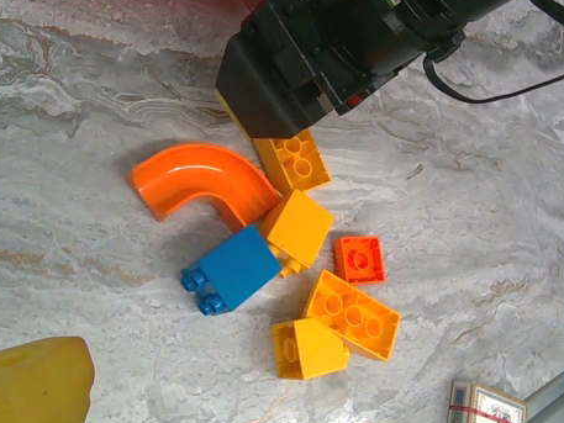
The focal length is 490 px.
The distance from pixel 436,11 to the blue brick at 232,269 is 16cm.
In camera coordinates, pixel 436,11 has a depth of 20cm.
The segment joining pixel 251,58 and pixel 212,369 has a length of 17cm.
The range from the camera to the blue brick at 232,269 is 26cm.
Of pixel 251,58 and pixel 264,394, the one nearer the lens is pixel 251,58.
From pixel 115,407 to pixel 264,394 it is 8cm.
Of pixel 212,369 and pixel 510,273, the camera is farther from pixel 510,273.
